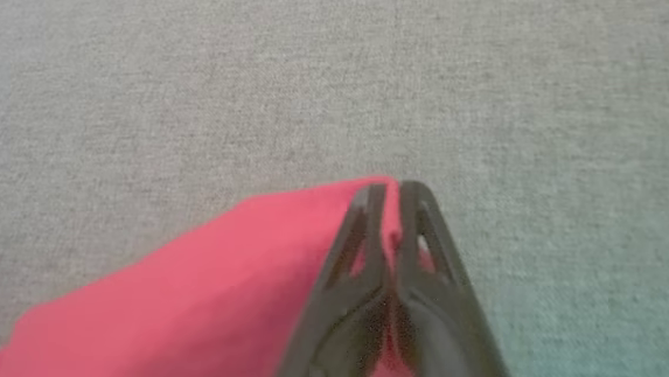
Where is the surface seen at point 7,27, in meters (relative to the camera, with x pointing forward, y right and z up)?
(0.285, -0.157, 0.078)

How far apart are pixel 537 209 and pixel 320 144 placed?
71mm

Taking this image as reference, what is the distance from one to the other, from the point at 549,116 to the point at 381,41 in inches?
2.65

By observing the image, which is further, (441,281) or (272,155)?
(272,155)

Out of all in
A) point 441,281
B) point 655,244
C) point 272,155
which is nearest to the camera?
point 441,281

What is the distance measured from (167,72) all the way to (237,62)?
3.0 cm

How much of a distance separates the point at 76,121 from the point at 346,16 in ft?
0.364

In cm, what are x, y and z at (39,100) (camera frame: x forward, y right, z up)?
(24.2, -12.0, 3.6)

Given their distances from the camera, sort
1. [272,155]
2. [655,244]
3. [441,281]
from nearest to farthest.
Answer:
1. [441,281]
2. [655,244]
3. [272,155]

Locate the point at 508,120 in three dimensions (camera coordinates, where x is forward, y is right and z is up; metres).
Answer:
(0.169, 0.052, 0.020)

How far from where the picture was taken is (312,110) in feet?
0.637

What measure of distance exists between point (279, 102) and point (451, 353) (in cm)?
14.5

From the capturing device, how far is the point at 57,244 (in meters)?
0.198

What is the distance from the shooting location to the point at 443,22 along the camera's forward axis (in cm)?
19.8

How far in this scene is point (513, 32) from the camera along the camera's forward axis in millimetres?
187

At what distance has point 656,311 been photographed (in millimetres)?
132

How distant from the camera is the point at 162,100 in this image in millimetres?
219

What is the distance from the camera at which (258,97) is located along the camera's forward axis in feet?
0.671

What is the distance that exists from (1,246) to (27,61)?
9.7cm

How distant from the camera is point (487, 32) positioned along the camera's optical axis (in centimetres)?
19.0

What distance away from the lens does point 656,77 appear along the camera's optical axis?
162 millimetres
